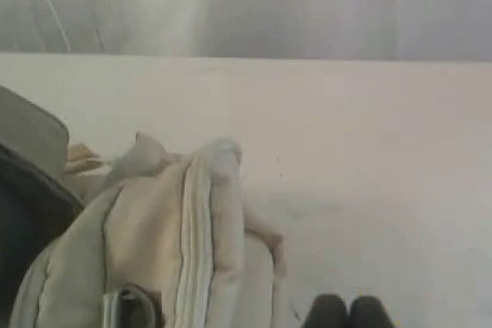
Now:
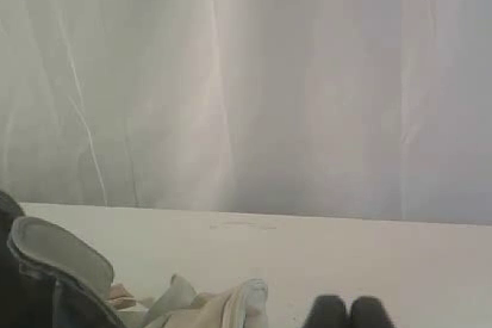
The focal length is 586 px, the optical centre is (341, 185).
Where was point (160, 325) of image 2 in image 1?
[112, 197]
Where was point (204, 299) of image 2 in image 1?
[166, 164]
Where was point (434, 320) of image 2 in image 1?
[433, 169]
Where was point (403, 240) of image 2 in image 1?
[399, 81]
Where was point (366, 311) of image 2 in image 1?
on the gripper
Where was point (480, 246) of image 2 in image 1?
[485, 85]
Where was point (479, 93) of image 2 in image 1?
out of view
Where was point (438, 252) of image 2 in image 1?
[439, 93]
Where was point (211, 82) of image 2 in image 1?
out of view
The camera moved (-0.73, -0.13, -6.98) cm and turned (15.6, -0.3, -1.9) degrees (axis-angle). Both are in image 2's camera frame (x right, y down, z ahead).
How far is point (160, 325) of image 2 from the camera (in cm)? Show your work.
Match in image 1: (112, 197)
Lens distortion: small
Corrected for the turn = (112, 197) rotated by (-15.6, 0.3, 1.9) degrees = (103, 353)
Disparity in x = 103 - 160 = -57 px
Pixels from centre = 103 - 341 = -238 px
Depth = (focal length * move right - pixels from centre * move ahead) / disparity = (586 * (-0.73) - (-238) * (-6.98)) / (-57) = (-427.78 - 1661.24) / (-57) = -2089.02 / (-57) = 36.6 cm
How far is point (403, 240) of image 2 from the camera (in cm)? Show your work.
Match in image 1: (399, 81)
Lens distortion: small
Corrected for the turn = (399, 81) rotated by (-15.6, 0.3, 1.9) degrees = (402, 244)
Disparity in y = 244 - 240 = 4 px, too small to triangulate
Depth: about 75.1 cm
